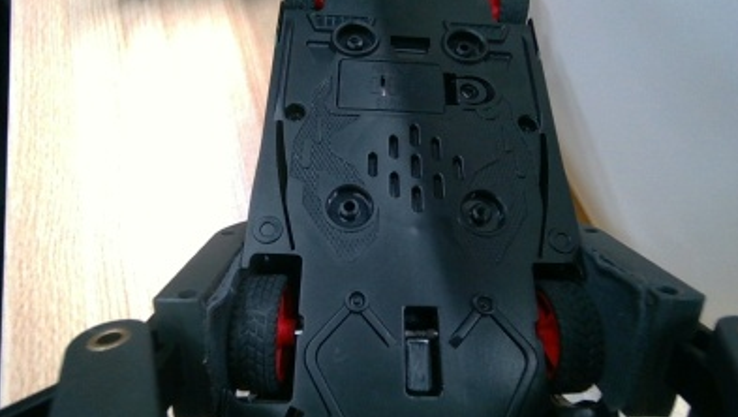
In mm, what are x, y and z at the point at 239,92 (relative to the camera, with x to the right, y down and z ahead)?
(-49, -43, 153)

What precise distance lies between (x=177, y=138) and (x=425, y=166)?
0.099 m

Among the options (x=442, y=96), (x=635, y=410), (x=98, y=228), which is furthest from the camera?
(x=98, y=228)

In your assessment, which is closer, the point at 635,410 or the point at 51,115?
the point at 635,410

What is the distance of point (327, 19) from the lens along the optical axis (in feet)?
0.322

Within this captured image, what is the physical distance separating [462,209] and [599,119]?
0.354 ft

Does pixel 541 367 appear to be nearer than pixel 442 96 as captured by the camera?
Yes

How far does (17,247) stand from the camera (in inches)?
4.81

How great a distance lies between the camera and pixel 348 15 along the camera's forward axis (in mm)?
99

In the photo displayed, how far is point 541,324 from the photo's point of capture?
78 millimetres

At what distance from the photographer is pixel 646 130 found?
15.6 centimetres

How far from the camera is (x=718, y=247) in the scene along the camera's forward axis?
0.135 metres

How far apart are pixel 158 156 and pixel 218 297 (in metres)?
0.091

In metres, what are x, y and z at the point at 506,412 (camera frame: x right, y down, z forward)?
(0.023, 0.034, 0.068)

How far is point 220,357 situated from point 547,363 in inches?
2.32

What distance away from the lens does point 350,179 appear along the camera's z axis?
83 millimetres

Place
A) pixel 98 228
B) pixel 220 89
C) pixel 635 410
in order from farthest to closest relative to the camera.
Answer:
pixel 220 89 → pixel 98 228 → pixel 635 410

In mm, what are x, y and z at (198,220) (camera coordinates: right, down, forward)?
(-54, 4, 129)

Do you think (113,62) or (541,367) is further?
(113,62)

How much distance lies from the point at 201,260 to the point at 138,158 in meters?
0.082

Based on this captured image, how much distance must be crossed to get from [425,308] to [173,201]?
0.096 m

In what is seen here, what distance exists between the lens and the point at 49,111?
5.71 inches

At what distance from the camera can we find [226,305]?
71 mm
